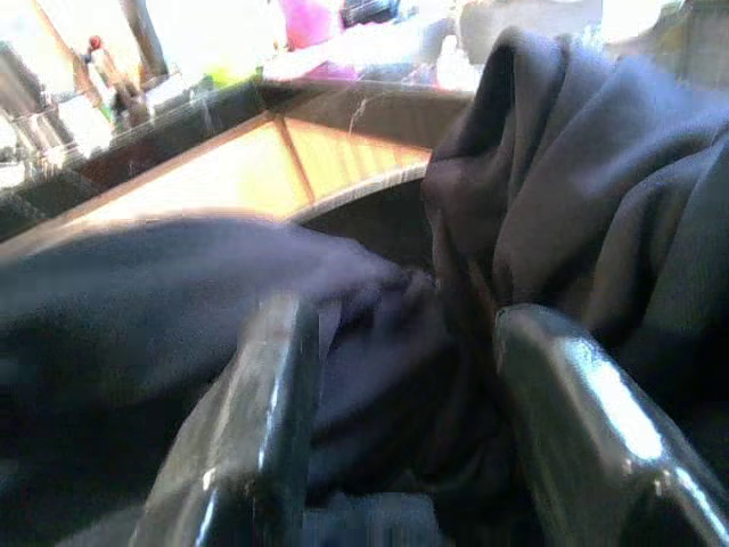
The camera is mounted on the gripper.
How far does the camera sit from the surface at (597, 353)? [cm] Number only. 6.9
depth of the surface at (244, 139)
[cm] Number only. 108.4
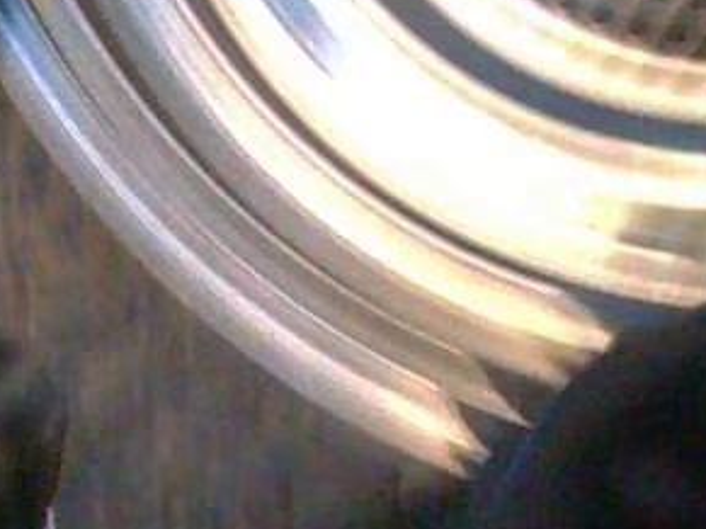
How far does the camera sit from the surface at (78, 74)? [cm] Number only. 40.5
depth of the surface at (18, 510)
[cm] Number only. 7.8
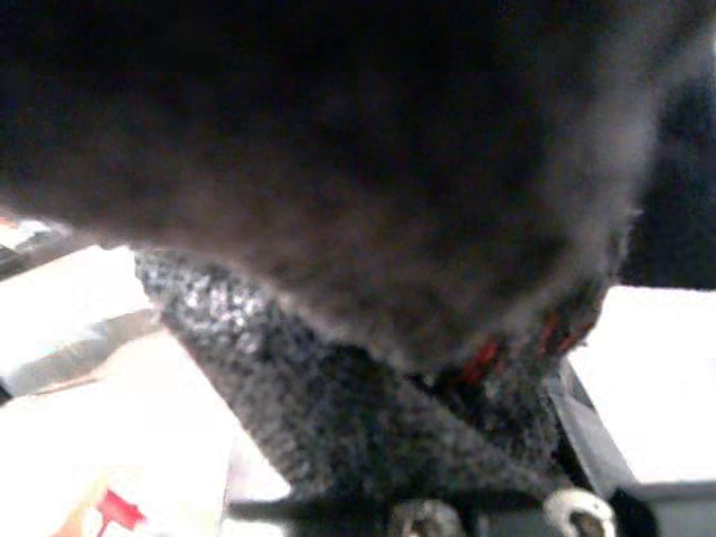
How far does the camera sit from the surface at (66, 27)? [cm] Number only. 3.3
depth of the surface at (365, 514)
[cm] Number only. 5.8
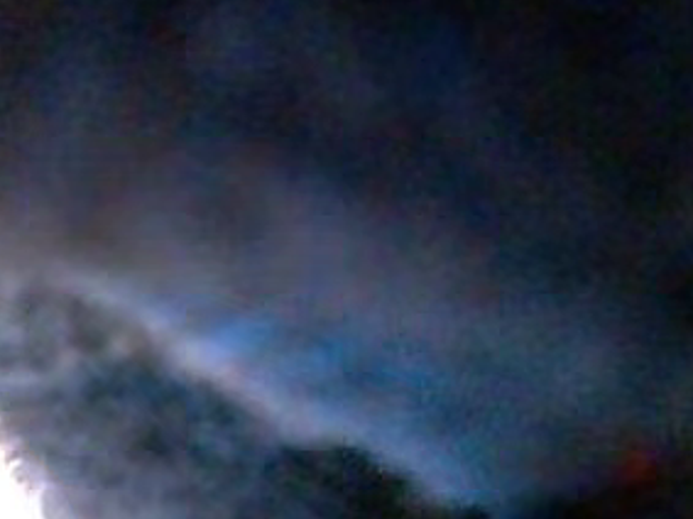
How far does the camera sit from the surface at (30, 72)? [cm] Number only. 5.3
depth of the surface at (192, 182)
[cm] Number only. 5.8
